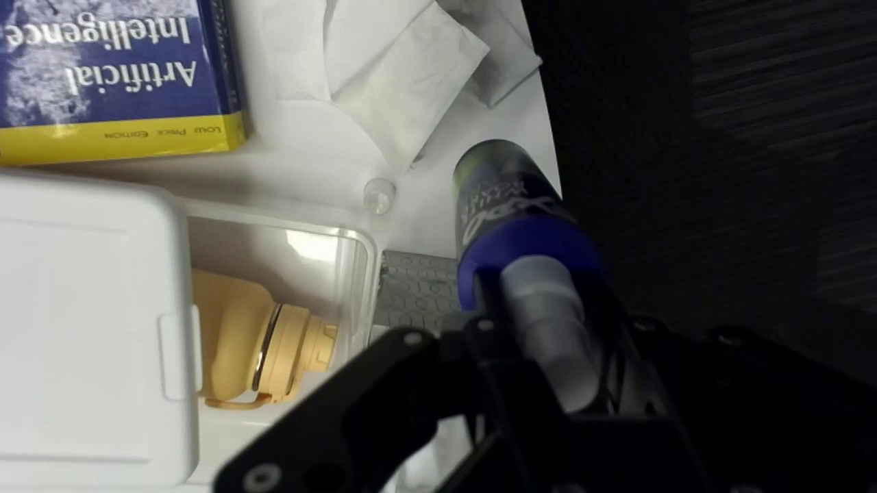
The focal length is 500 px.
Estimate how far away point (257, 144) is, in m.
0.39
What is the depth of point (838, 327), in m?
1.38
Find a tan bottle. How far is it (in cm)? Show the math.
Position in the image: (266, 341)
Edges: (264, 288), (264, 402)
Span in the image = 402 - 288 = 114 px
Physical span ≈ 8.9 cm
Distance from the camera = focal length * physical span / span in the image = 500 * 8.9 / 114 = 39.0 cm
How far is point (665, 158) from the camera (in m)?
1.18
